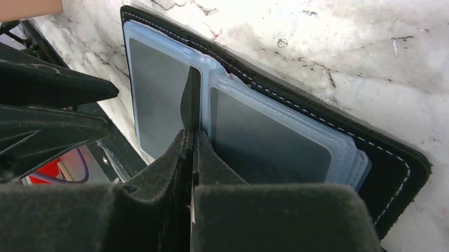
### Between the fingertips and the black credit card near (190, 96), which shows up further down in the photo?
The fingertips.

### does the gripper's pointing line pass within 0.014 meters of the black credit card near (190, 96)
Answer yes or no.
No.

